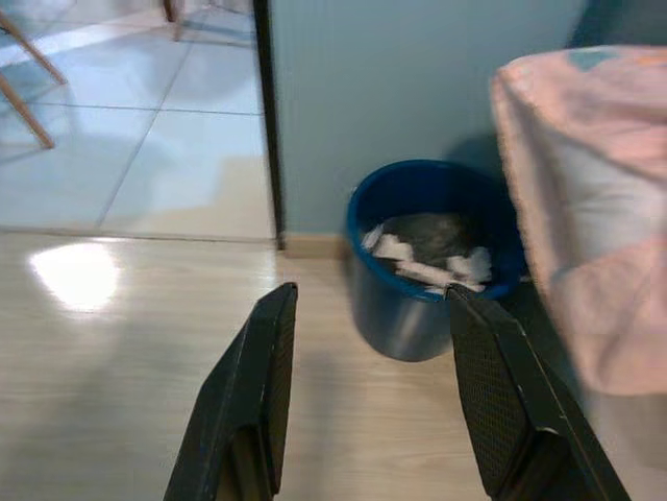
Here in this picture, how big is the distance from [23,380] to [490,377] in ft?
3.22

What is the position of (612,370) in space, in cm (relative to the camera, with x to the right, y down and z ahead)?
(24.8, 11.0, 37.6)

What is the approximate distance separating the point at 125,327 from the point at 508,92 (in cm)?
79.2

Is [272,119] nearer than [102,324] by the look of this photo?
Yes

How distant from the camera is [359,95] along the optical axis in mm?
668

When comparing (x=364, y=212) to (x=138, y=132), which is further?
(x=138, y=132)

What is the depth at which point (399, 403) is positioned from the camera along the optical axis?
791 mm

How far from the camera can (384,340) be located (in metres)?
0.78

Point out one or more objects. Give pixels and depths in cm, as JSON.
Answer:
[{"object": "blue bin", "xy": [422, 266], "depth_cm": 75.5}]

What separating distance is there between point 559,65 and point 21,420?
1.01 meters

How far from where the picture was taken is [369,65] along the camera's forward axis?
62.8cm

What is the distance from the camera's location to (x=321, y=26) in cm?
58.5

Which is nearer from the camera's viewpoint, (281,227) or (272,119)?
(272,119)

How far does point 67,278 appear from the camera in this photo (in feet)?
2.97

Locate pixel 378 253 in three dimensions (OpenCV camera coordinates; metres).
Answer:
(0.082, 0.013, 0.766)

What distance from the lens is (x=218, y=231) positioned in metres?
1.00

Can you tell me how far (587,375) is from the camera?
40.3 cm

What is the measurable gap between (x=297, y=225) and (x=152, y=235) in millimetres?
353
